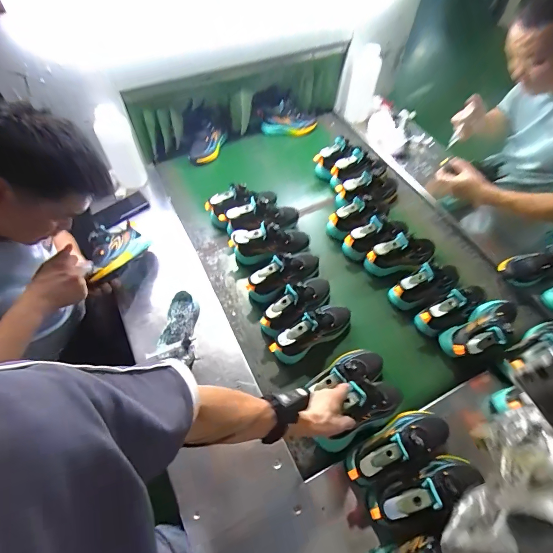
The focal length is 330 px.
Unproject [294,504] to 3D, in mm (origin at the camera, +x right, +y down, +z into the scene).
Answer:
(35, 448, 652)

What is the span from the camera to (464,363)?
0.801 m

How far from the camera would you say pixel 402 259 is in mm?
934

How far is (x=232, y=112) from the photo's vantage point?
116.9 cm

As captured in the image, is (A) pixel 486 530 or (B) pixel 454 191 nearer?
(A) pixel 486 530

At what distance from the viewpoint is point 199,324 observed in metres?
1.123

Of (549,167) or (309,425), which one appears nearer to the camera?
(309,425)

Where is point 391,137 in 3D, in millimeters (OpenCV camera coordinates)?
(444, -538, 1281)

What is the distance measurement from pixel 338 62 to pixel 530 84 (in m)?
0.597

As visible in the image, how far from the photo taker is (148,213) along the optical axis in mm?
1075

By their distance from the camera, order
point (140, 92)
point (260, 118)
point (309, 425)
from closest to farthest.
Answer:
point (309, 425) < point (140, 92) < point (260, 118)

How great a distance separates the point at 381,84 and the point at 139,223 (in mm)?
1008

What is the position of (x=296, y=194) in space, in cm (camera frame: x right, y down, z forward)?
(6.9, -28.4, 114.6)

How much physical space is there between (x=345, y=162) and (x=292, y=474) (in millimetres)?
886

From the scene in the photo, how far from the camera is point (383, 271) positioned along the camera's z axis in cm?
94.4

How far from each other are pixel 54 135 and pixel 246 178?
776 mm

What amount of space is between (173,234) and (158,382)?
819 mm

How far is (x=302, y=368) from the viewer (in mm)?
841

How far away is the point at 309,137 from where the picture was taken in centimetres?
128.2

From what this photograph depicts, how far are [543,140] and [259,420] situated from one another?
1112mm

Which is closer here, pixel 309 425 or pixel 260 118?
pixel 309 425

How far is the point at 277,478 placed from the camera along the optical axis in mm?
676

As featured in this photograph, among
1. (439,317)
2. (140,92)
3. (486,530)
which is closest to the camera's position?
(486,530)
